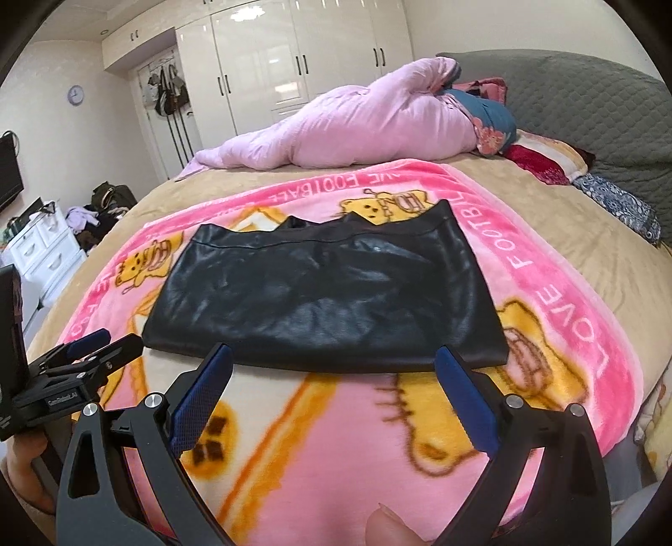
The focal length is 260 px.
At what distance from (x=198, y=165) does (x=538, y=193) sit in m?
1.81

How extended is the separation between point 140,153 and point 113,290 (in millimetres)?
3137

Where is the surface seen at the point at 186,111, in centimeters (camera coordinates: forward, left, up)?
(227.9, 180.4, 201.1)

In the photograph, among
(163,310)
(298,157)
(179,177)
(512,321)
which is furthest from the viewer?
(179,177)

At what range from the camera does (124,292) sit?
44.1cm

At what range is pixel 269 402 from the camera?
9.08 inches

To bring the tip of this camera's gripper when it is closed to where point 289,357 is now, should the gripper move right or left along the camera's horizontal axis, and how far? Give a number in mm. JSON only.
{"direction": "left", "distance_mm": 47}

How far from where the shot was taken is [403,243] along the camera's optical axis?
32.8 cm

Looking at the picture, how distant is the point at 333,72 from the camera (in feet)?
6.57

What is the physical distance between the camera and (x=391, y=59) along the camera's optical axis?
1.95 meters

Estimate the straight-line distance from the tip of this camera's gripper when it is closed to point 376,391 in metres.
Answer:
0.13

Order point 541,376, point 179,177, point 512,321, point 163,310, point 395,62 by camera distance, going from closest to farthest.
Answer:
point 541,376, point 512,321, point 163,310, point 179,177, point 395,62

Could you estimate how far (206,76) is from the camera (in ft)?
5.79

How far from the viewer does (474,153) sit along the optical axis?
862 mm

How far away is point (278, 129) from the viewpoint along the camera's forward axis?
34.74 inches

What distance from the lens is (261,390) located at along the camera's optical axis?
0.795ft

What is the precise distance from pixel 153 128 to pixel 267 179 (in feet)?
9.78

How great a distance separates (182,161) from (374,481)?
3695 mm

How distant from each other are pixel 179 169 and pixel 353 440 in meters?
3.69

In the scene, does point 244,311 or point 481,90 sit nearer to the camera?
point 244,311

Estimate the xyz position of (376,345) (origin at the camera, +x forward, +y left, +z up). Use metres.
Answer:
(0.232, -0.039, -0.065)

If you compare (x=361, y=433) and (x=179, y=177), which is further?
(x=179, y=177)

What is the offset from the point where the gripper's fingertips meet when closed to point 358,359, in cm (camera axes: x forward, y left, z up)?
(10.4, -2.2, -4.3)

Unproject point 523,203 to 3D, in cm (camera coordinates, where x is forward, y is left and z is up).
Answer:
(49.0, -46.7, 17.7)

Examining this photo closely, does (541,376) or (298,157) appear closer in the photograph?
(541,376)

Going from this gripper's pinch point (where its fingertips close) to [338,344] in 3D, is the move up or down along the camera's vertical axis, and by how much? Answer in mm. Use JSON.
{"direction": "down", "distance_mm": 29}

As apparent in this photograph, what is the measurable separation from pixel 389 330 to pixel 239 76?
2781 mm
